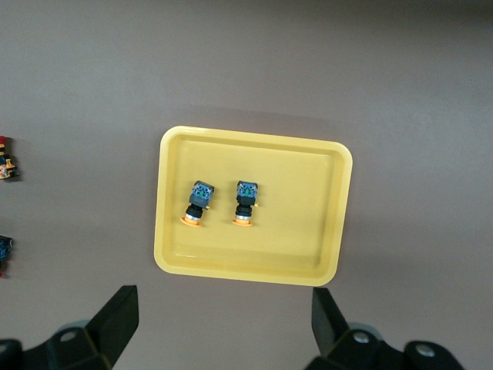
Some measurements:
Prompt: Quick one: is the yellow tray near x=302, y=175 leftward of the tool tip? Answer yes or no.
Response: No.

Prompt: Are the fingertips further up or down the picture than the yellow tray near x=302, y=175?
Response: Down.

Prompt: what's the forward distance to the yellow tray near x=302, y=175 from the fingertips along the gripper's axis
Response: 393 millimeters.

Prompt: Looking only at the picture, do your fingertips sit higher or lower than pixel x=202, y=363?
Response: Higher.

